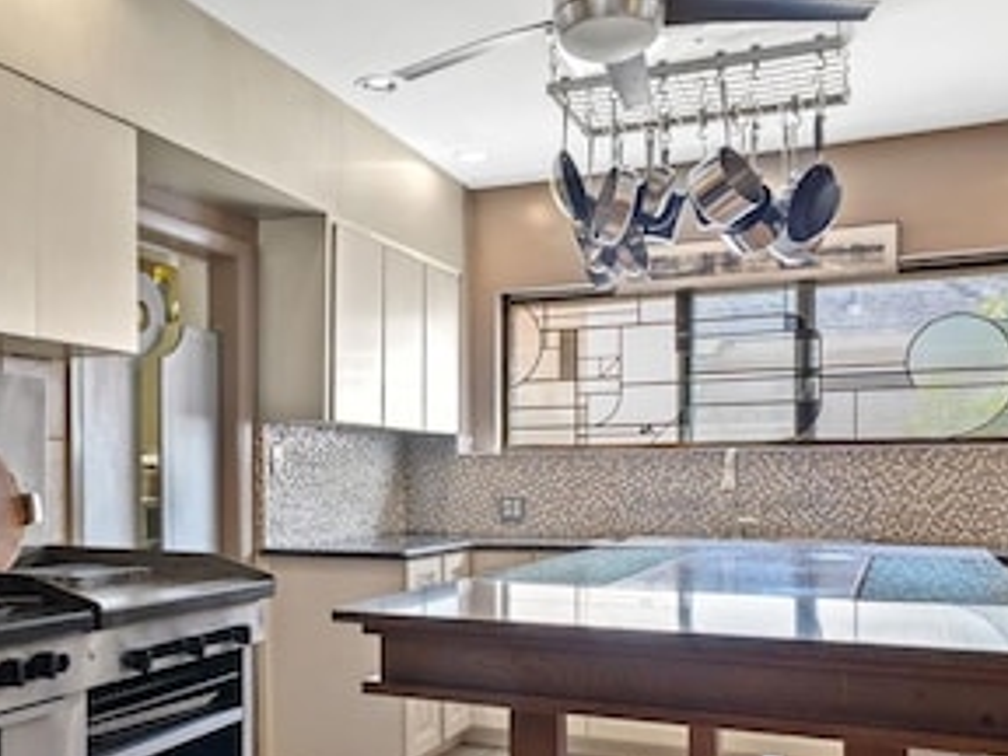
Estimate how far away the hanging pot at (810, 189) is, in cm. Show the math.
Edges: (816, 115), (790, 262)
Real size ~ 38.3 cm
Size in the image = sqrt((816 - 790)**2 + (262 - 115)**2) = 149 px
Focal length ~ 1030 px
Depth = focal length * real size / size in the image = 1030 * 38.3 / 149 = 264.8 cm
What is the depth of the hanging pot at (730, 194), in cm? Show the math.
Edges: (703, 162), (747, 221)
Real size ~ 18.5 cm
Size in the image = sqrt((747 - 703)**2 + (221 - 162)**2) = 74 px
Depth = focal length * real size / size in the image = 1030 * 18.5 / 74 = 257.5 cm
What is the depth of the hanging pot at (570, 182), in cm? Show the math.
Edges: (558, 151), (587, 224)
Real size ~ 20.5 cm
Size in the image = sqrt((587 - 558)**2 + (224 - 151)**2) = 79 px
Depth = focal length * real size / size in the image = 1030 * 20.5 / 79 = 267.3 cm
